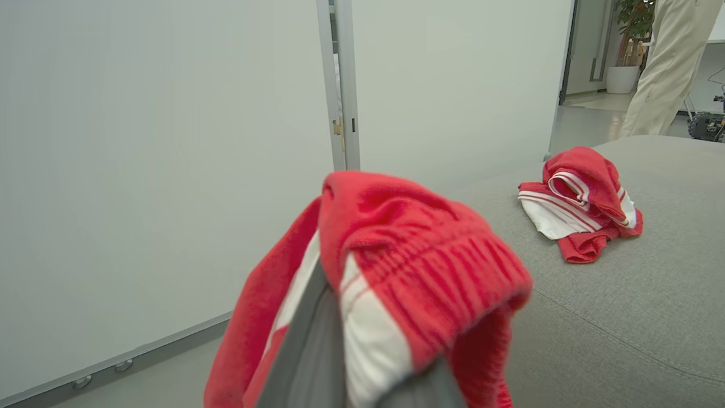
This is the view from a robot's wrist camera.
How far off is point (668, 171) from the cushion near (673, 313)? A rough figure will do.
50 centimeters

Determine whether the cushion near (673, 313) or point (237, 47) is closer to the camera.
The cushion near (673, 313)

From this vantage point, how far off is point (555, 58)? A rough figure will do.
117 centimeters

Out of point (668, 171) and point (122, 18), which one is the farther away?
Point (668, 171)

